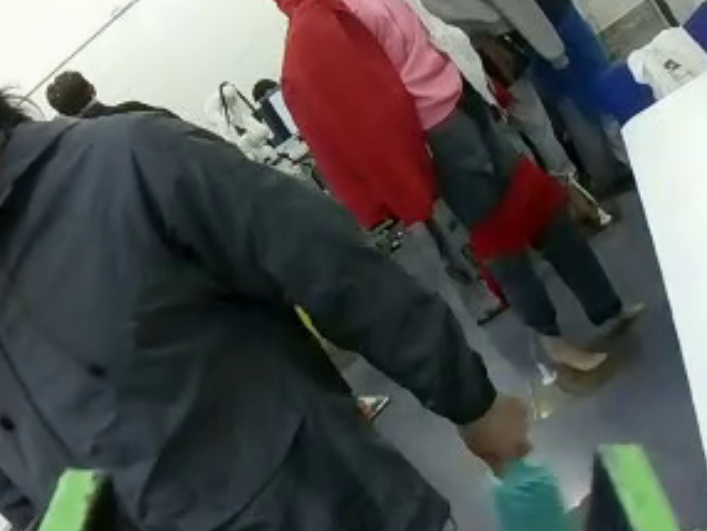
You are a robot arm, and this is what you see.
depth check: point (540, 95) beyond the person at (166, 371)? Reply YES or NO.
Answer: YES.
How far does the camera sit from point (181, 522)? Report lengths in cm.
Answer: Roughly 80.5cm.
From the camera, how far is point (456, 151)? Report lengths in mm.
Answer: Roughly 2496mm from the viewpoint.
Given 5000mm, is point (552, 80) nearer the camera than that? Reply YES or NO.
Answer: YES.
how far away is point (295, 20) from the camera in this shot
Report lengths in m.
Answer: Somewhere near 2.434m.
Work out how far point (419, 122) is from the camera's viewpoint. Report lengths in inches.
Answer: 97.4in from the camera.
